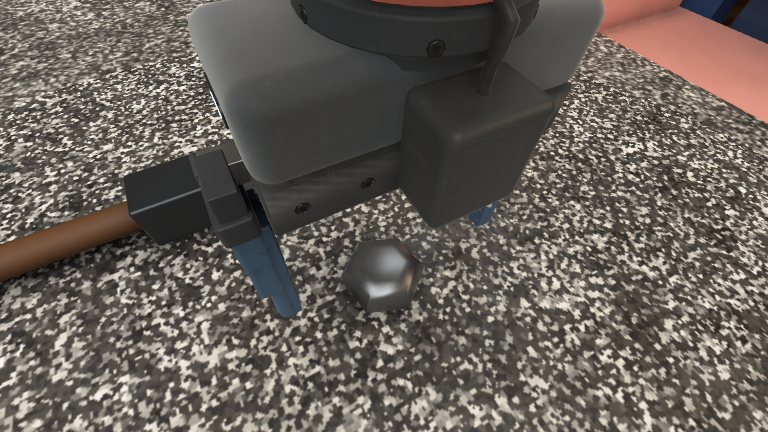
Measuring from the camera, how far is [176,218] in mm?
215

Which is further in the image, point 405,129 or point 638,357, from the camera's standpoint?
point 638,357

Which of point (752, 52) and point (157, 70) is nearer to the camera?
point (157, 70)

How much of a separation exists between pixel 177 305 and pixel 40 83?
29.4 cm

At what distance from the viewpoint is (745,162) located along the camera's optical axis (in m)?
0.298

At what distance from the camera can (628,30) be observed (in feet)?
2.502

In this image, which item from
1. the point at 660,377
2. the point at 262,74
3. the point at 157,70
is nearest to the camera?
the point at 262,74

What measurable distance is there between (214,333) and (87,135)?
21.8cm

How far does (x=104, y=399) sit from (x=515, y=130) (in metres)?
0.219

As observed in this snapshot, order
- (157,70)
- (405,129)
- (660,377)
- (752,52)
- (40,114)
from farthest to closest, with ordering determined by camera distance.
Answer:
(752,52), (157,70), (40,114), (660,377), (405,129)

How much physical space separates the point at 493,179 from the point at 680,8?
1128 millimetres

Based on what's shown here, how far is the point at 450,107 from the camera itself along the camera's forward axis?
0.262 ft

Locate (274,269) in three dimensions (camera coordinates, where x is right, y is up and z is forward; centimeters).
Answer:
(-4.3, -2.1, 13.8)

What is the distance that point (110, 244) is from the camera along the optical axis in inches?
8.87

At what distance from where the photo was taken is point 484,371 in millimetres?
187

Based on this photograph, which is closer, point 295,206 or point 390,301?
point 295,206

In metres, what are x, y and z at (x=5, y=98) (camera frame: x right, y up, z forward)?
(-0.335, 0.104, 0.312)

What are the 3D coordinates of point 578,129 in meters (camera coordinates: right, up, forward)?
(0.175, 0.078, 0.317)

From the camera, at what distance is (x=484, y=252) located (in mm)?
233

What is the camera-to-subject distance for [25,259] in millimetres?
195

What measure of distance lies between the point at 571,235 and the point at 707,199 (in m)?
0.124

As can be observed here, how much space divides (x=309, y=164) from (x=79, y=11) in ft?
1.737

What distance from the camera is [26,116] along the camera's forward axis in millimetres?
298
